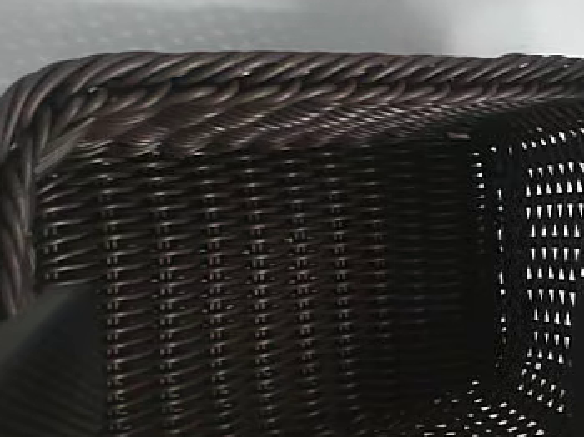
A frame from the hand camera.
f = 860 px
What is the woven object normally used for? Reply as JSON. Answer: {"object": "woven basket", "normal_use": "holding or storing items"}
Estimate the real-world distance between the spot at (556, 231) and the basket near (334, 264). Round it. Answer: distance from the spot at (556, 231) to the basket near (334, 264) is roughly 4 inches
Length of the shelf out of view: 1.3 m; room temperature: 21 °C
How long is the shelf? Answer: 1.3 m
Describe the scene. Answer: A close-up view looks into a dark brown woven basket with a thick braided rim. Light shows through small gaps in the weave on the right, and a pale grey surface lies beyond the rim. A dark, blurry shape sits at the lower left edge.
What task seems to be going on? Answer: Possibly reaching into or inspecting a basket; it's not certain.
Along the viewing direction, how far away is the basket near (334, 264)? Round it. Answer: Along the camera's viewing axis, the basket near (334, 264) is 15 inches out.
